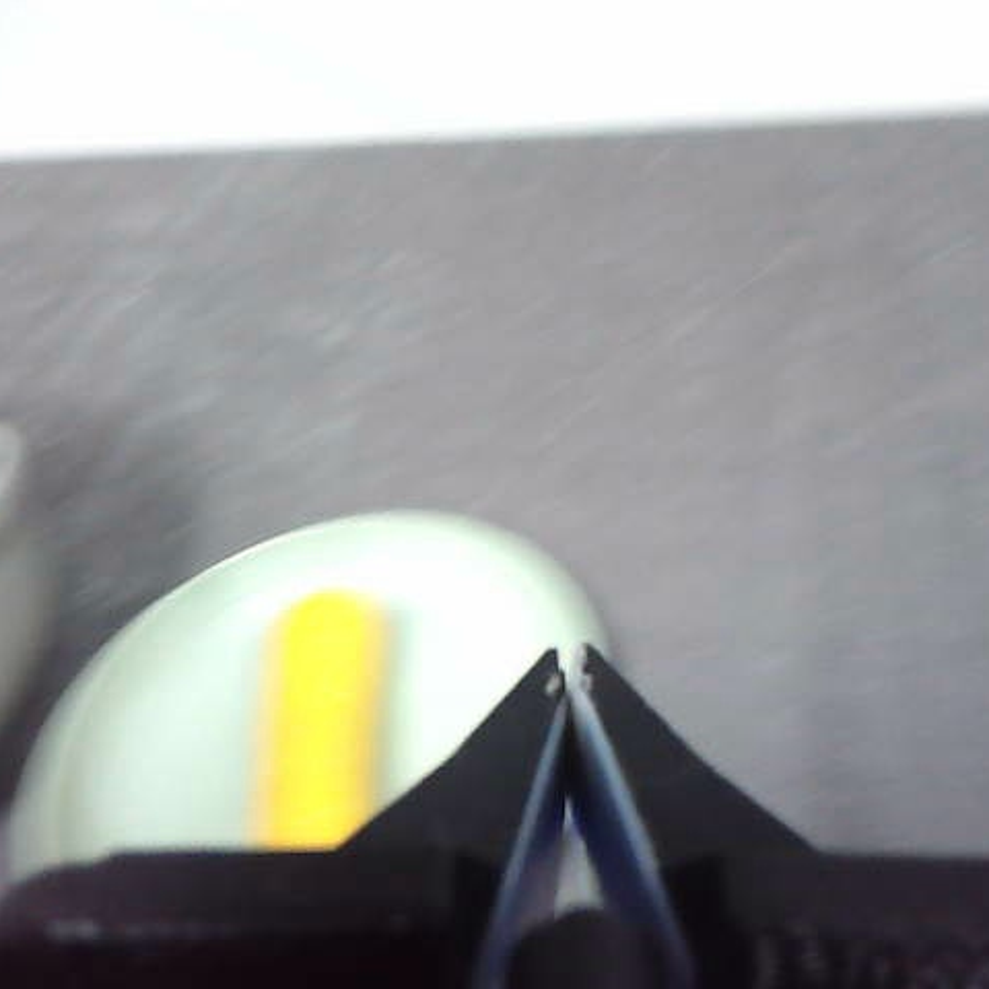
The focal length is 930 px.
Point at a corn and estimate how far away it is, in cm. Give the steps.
Position in the image: (322, 713)
Edges: (261, 713), (382, 724)
Span in the image = √((382 - 261)² + (724 - 713)²) = 121 px
True span ≈ 4.3 cm
Distance = focal length × true span / span in the image = 930 × 4.3 / 121 = 33.0 cm
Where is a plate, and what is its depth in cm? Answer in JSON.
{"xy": [165, 703], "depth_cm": 36.8}
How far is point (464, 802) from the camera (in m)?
0.086
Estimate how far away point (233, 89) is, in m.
0.744
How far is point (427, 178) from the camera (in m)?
0.708
